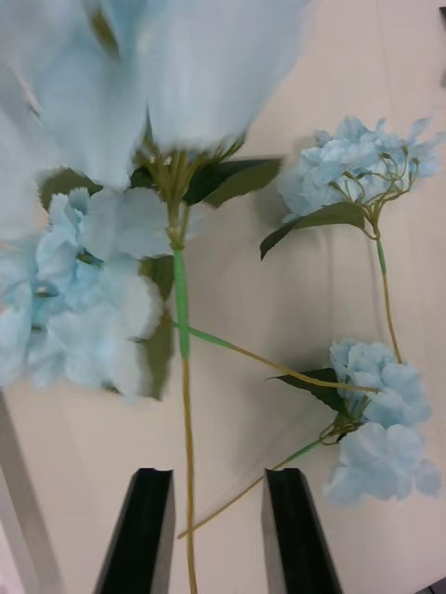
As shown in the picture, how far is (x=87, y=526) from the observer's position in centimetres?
35.2

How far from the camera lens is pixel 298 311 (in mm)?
390

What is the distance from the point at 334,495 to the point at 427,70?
45.8 centimetres

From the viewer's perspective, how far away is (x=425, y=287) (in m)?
0.428

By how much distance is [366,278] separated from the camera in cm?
40.8

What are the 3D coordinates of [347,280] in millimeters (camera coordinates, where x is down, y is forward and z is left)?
(-18, 402, -140)

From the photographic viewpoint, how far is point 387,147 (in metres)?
0.323

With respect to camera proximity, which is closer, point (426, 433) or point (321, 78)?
point (321, 78)

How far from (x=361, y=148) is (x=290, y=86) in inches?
4.82

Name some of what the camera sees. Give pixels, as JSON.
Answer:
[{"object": "thin stalk", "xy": [188, 434]}]

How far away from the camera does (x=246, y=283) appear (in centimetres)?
37.3

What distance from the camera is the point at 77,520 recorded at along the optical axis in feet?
1.147

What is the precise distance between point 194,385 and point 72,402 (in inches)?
4.56

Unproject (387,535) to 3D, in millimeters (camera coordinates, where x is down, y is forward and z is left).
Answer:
(295, 445, -206)

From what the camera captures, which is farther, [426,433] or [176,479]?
[426,433]

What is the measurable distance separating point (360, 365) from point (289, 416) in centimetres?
10.4

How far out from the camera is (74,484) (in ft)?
1.135
